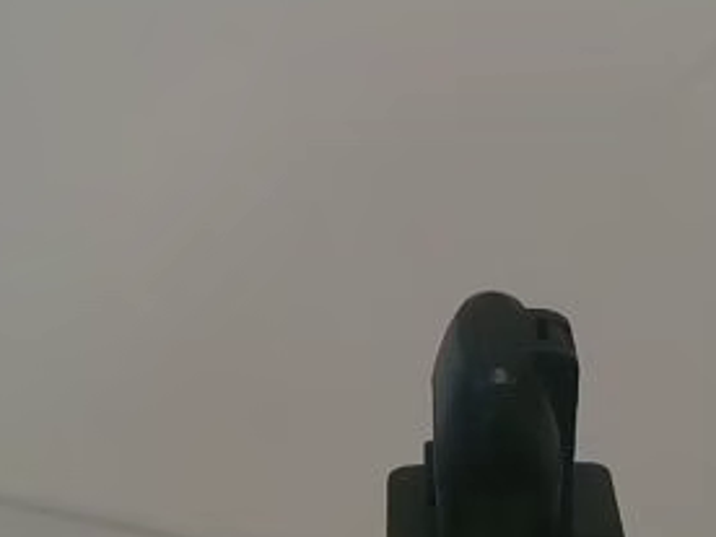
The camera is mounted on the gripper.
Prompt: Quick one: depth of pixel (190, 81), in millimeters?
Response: 755 millimeters

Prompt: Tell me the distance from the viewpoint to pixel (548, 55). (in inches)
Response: 25.4 inches

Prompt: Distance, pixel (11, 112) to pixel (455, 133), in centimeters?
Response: 36.6 centimeters

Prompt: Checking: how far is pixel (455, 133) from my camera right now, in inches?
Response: 26.8 inches

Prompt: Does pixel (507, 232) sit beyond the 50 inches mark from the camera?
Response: no

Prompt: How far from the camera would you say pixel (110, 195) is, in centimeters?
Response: 80.5 centimeters

